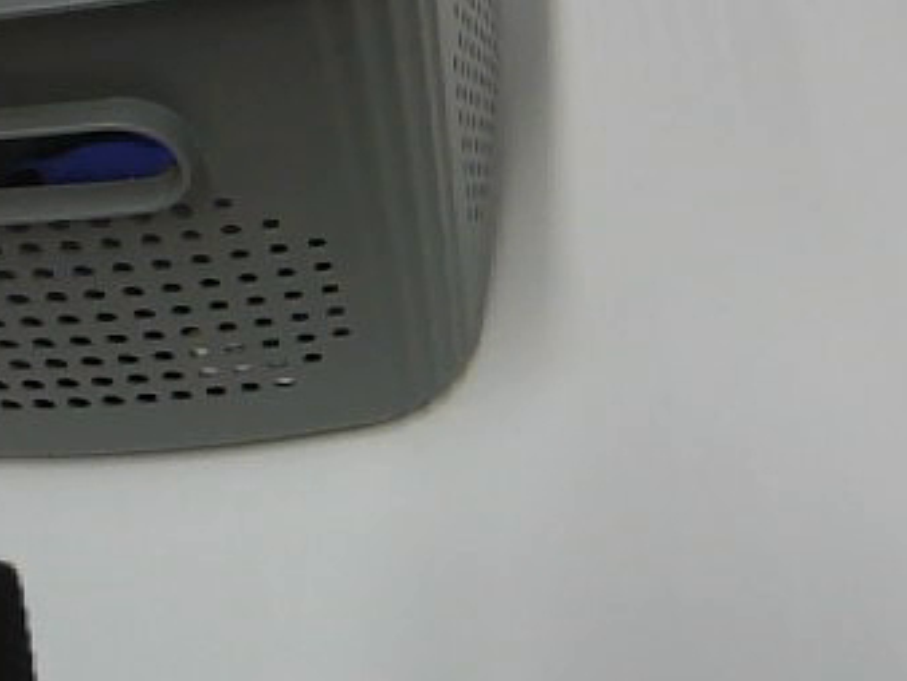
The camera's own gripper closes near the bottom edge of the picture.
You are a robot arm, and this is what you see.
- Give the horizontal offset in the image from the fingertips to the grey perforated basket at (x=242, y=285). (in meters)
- 0.085 m left.
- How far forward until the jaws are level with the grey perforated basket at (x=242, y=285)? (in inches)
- 9.8 in.
